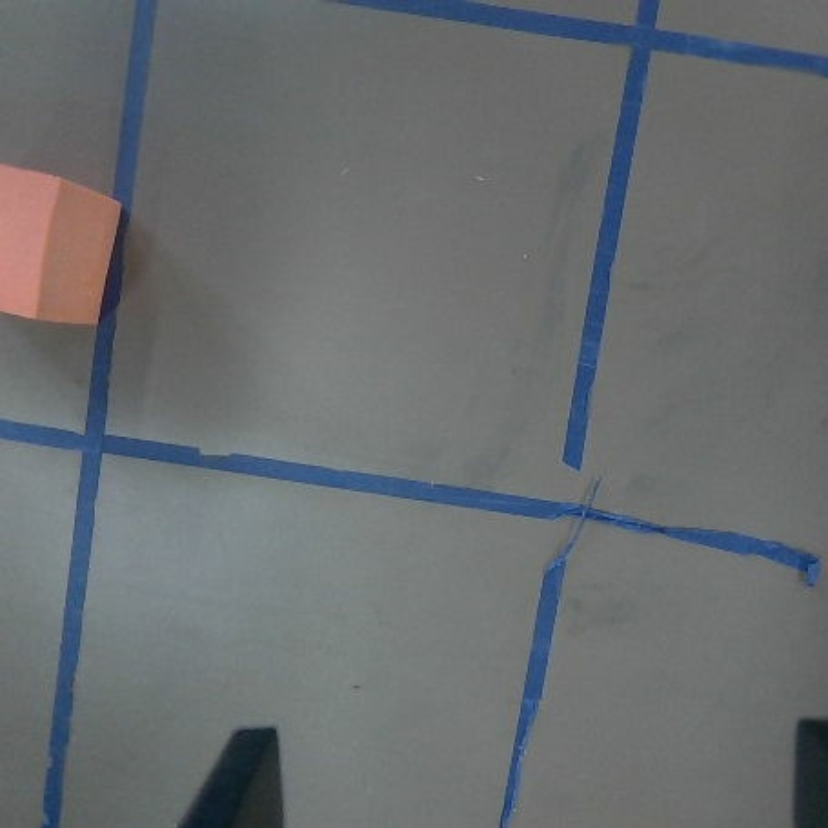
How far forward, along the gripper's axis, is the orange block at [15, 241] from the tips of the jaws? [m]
roughly 0.21 meters
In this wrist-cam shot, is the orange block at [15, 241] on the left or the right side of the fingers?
left
